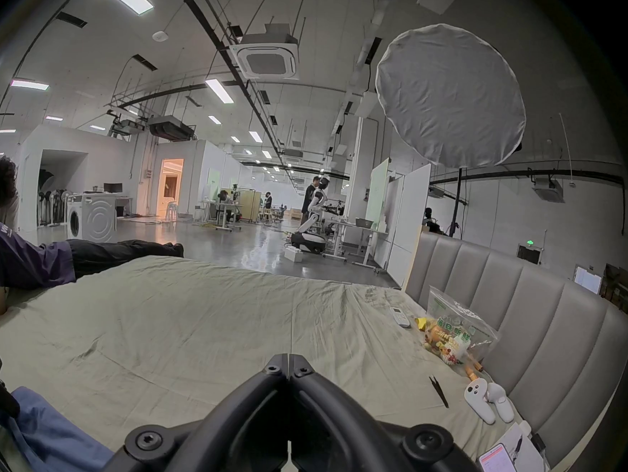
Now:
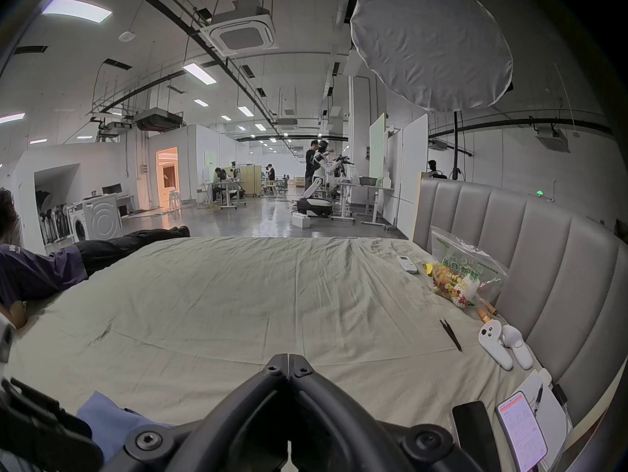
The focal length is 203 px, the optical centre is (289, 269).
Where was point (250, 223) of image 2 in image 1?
[242, 248]
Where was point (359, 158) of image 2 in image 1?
[358, 199]
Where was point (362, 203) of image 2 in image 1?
[355, 243]
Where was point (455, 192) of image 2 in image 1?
[454, 250]
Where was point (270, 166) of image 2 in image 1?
[269, 194]
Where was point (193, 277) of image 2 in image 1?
[186, 306]
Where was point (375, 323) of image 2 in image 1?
[369, 378]
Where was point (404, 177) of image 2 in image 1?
[399, 223]
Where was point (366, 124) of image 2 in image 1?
[369, 166]
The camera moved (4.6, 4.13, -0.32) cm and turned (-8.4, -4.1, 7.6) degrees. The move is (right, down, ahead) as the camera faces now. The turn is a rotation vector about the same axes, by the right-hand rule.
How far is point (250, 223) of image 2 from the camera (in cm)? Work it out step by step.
In image 1: (242, 248)
Lens distortion: small
With the camera's turn undone = (242, 248) rotated by (8.4, 4.1, -7.6) degrees = (252, 223)
Parallax in x = 252 − 250 = 2 px, too small to triangulate
Depth ≈ 372.4 cm
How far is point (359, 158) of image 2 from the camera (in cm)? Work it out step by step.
In image 1: (358, 199)
Lens distortion: too large to triangulate
Depth ≈ 481.9 cm
